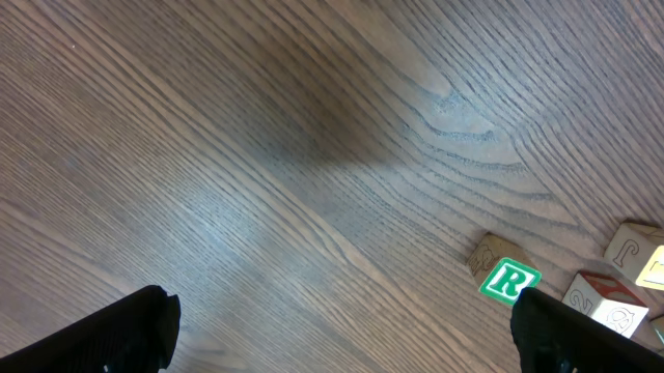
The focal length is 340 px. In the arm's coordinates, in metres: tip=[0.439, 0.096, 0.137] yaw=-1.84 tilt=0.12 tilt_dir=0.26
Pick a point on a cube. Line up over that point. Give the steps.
Cube: pixel (598, 295)
Spot straight below the gripper: (345, 164)
Offset right in the picture ≈ 0.171 m
Offset up in the picture ≈ -0.078 m
Picture right, in the arm's axes = (cos(yaw), sin(yaw)) = (cos(-1.84), sin(-1.84)) = (-0.266, -0.964)
Picture up, in the arm's axes = (-sin(yaw), cos(yaw)) = (0.964, -0.266)
Move = offset right × picture right + offset up × picture up = 0.171 × (-0.266, -0.964) + (-0.078) × (0.964, -0.266) = (-0.121, -0.144) m
Target = tip + move = (0.439, 0.096) + (-0.121, -0.144) = (0.318, -0.048) m
Length of the move = √((-0.121)² + (-0.144)²) = 0.188 m
Lined up before moving (within 0.02 m)? 0.188 ≥ 0.02, so no
